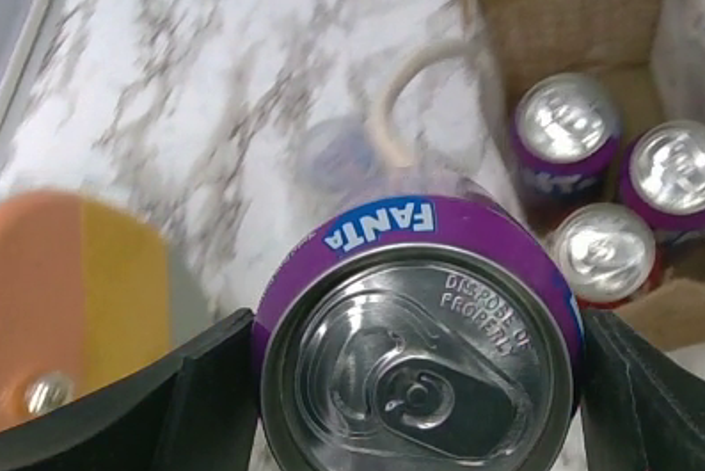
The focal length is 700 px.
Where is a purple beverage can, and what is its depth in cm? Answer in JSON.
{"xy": [419, 329], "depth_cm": 12.0}
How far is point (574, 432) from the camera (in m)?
0.46
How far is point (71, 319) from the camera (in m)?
0.33
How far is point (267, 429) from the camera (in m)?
0.12
